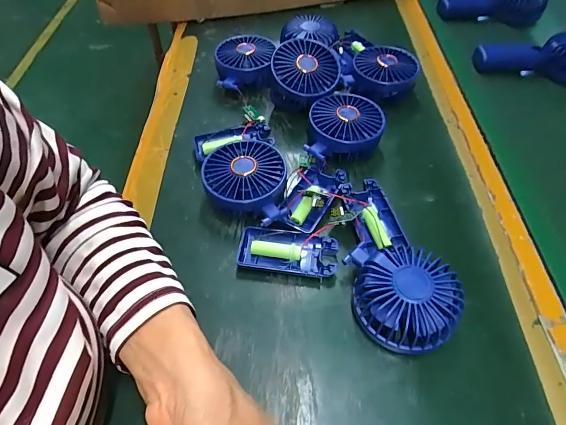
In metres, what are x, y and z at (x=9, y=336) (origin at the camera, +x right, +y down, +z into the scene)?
(-0.136, 0.062, 0.182)

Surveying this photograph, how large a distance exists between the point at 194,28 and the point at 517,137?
23.84 inches

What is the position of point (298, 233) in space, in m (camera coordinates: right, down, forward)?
(0.015, 0.021, 0.365)

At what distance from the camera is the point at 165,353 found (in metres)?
0.222

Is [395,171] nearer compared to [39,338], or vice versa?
[39,338]

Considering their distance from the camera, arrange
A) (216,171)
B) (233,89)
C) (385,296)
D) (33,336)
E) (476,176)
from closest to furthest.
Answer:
(33,336)
(385,296)
(216,171)
(476,176)
(233,89)

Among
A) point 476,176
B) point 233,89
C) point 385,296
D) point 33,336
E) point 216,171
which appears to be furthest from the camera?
point 233,89

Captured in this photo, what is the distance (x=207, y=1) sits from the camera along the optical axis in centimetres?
61.6

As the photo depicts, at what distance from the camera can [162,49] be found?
1.687 meters

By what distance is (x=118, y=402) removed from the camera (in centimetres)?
28.3

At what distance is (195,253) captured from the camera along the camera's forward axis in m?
0.366

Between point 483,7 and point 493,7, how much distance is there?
1.7 centimetres

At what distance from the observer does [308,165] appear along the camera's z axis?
1.395 feet

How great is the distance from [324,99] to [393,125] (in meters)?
0.098

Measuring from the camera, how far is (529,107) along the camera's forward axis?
2.032 feet

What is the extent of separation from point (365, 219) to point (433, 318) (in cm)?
12.4

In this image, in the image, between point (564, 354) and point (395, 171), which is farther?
point (395, 171)

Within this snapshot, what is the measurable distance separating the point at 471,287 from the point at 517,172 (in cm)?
49.7

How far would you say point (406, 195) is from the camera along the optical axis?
41.1 centimetres

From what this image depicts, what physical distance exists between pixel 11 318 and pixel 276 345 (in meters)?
0.189

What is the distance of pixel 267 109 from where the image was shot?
1.636 ft

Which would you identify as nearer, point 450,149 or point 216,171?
point 216,171

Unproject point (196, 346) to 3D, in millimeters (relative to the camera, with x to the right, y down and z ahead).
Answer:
(-52, 81, 222)
